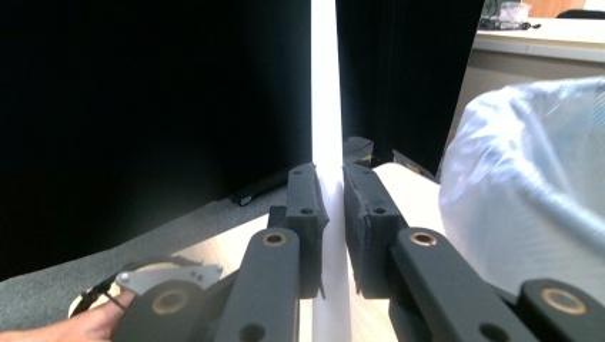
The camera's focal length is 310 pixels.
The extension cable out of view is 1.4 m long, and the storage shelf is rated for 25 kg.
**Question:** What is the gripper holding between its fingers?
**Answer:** a long white stick

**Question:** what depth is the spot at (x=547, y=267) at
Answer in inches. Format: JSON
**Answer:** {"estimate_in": 4}

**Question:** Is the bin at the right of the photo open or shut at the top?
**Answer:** open at the top

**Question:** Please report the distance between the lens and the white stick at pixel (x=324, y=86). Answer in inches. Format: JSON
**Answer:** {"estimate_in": 5}

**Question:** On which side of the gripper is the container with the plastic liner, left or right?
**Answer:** right

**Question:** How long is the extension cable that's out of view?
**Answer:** 1.4 m

